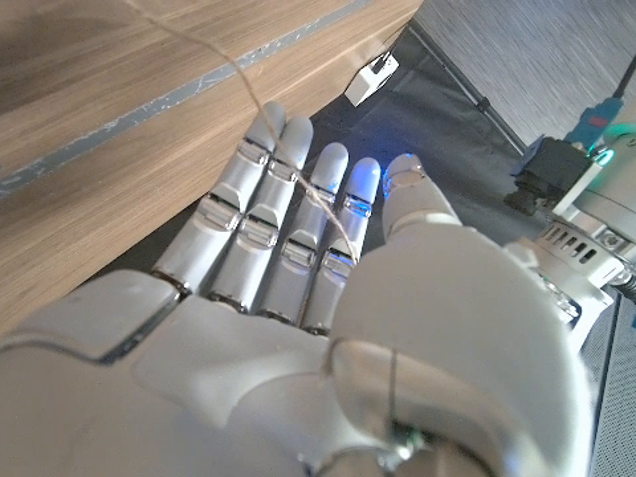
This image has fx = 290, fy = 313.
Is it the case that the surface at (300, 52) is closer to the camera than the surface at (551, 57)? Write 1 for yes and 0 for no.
1
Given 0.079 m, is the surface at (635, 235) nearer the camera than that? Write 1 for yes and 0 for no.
0
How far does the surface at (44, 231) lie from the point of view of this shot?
0.260 m.
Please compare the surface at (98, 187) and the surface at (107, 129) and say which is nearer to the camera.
The surface at (107, 129).
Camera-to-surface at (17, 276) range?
0.277 m.
